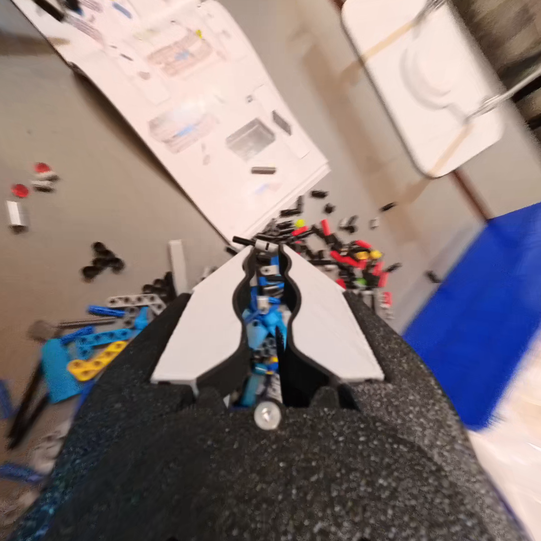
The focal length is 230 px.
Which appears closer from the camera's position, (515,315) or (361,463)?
(361,463)

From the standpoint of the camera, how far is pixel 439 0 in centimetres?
26.0

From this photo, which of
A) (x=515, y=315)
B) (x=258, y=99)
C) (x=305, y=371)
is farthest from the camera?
(x=258, y=99)

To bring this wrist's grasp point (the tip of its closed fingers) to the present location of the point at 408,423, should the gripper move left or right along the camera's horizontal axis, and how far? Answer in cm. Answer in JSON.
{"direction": "right", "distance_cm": 3.3}

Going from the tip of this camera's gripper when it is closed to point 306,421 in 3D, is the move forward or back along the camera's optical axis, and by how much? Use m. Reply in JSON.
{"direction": "back", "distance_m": 0.102}

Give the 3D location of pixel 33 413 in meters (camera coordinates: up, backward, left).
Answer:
(-0.089, -0.140, 0.147)

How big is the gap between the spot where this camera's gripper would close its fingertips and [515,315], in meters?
0.180

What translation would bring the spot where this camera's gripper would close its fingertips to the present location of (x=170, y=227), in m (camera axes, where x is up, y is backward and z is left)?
(0.019, -0.028, 0.079)

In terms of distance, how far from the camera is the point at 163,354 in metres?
0.069

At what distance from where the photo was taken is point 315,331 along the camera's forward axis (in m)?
0.077

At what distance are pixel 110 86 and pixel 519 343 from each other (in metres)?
0.326

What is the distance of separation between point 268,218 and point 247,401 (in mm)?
147

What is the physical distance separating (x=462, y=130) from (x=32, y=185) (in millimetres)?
443

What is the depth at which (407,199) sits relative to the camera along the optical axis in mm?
255

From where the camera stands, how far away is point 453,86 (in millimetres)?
281

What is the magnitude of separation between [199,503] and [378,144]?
0.307 m

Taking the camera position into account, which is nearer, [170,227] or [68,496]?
[68,496]

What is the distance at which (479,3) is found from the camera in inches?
58.59

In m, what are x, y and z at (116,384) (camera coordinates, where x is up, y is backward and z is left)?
(-0.031, -0.062, 0.042)

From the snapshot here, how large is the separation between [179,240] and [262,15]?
24.2 cm

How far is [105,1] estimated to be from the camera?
17.1 cm

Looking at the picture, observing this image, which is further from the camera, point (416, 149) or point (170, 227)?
point (416, 149)

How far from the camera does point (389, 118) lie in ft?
0.848

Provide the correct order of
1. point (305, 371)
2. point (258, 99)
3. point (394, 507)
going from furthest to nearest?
point (258, 99) > point (305, 371) > point (394, 507)

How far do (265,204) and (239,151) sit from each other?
51 millimetres

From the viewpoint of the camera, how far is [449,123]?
11.04 inches

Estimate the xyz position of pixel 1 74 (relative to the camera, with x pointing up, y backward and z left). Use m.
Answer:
(0.136, -0.158, 0.187)
